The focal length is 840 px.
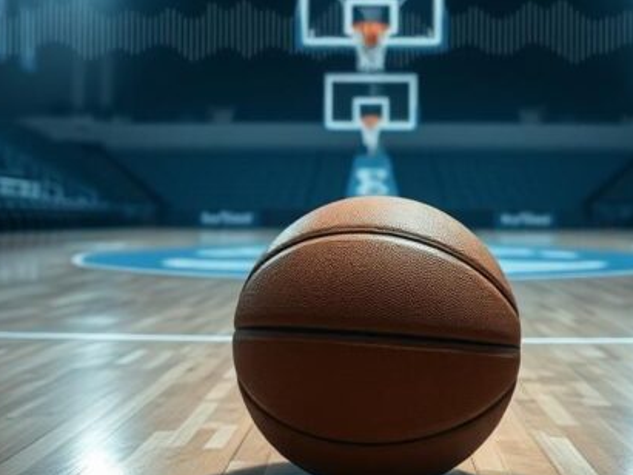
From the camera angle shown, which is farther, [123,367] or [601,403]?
[123,367]

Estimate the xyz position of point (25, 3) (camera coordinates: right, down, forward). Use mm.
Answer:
(-6823, -5499, 20006)

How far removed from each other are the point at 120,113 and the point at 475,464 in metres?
22.8

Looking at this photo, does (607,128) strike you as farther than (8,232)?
Yes

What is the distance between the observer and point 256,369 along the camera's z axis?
5.06 feet

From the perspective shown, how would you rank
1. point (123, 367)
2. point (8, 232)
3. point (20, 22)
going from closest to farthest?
point (123, 367) < point (8, 232) < point (20, 22)

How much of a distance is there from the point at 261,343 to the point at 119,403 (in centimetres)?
98

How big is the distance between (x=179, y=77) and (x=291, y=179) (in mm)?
4228

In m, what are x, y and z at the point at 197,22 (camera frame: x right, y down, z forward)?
(-3.02, -5.50, 21.45)

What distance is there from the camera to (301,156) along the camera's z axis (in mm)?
23509

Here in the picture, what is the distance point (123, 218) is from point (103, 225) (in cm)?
114

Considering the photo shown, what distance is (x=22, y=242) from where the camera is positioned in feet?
40.6

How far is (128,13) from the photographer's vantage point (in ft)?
69.3

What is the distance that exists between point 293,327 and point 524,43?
21.4m

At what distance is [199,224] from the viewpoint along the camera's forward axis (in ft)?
74.6

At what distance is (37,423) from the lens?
2160mm

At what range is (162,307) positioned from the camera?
4.61 meters

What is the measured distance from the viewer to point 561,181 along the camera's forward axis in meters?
22.3

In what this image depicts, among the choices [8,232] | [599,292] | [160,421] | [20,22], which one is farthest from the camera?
[20,22]

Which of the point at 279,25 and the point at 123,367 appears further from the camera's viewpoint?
the point at 279,25

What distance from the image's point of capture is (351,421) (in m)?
1.44

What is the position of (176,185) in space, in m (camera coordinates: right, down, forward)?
(-3.83, -1.43, 23.32)

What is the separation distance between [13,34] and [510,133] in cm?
1283
